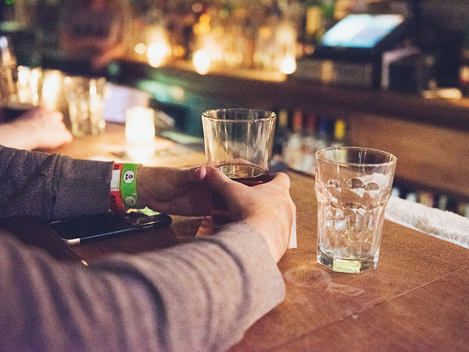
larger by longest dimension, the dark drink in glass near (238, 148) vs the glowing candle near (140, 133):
the dark drink in glass
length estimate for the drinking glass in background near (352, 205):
13 cm
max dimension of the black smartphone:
13 cm
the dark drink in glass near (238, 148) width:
7 cm
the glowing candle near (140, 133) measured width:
5 cm
